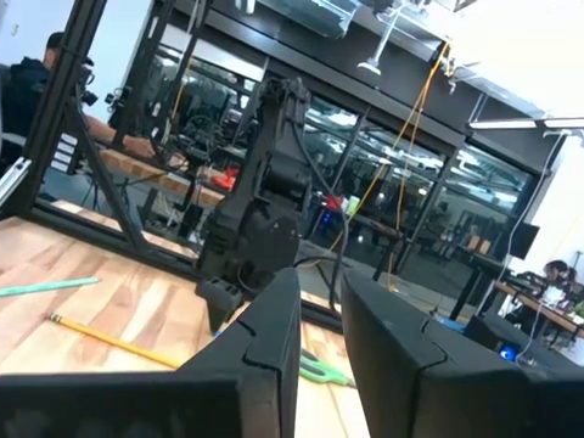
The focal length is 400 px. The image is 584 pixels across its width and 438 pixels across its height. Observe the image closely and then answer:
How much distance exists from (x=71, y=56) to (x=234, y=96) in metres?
3.41

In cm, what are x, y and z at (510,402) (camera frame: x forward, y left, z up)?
(4.1, -2.3, -1.9)

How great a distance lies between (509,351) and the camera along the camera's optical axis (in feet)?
9.73

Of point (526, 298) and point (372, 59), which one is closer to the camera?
point (526, 298)

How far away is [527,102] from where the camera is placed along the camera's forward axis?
4.34 m

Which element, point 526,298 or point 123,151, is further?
point 526,298

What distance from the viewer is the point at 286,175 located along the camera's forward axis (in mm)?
533

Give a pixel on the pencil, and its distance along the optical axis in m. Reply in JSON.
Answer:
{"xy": [117, 342], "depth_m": 0.490}

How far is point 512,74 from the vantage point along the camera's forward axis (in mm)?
4038

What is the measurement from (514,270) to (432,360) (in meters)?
4.08

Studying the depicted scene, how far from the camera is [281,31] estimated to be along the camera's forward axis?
4201 mm

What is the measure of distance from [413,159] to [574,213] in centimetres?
185.3

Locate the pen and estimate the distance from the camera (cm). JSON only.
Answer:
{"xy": [29, 288], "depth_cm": 51.8}

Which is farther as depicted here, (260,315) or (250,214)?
(250,214)

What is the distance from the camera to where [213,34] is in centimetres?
410.5

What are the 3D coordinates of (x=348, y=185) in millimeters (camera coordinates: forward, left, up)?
(4471, -635, 378)

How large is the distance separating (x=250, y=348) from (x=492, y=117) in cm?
521.8

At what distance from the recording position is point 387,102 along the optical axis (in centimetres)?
443.0

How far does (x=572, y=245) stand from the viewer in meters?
4.19
